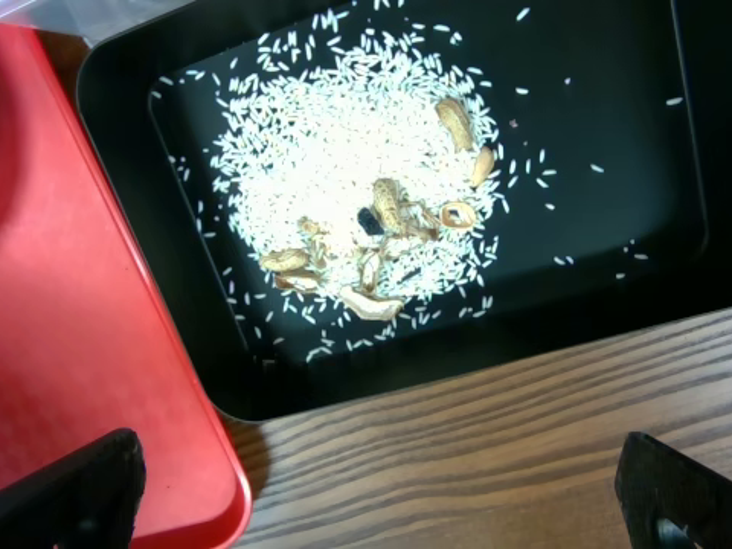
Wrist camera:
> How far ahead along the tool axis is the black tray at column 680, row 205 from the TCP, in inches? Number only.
6.2
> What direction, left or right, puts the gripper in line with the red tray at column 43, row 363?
left
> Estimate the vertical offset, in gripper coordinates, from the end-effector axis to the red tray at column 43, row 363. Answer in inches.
4.0 down
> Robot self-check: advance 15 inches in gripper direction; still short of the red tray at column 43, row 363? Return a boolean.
false
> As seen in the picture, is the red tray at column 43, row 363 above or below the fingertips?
above
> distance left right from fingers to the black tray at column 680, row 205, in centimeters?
14.4 to the right
